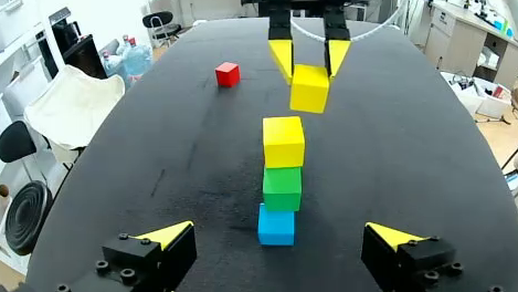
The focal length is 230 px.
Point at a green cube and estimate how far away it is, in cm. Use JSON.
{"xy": [281, 183], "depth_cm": 18.5}
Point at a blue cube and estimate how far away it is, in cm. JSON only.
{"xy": [275, 225], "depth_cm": 18.8}
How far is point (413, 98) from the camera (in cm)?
36.2
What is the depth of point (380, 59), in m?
0.468
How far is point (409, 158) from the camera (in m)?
0.270
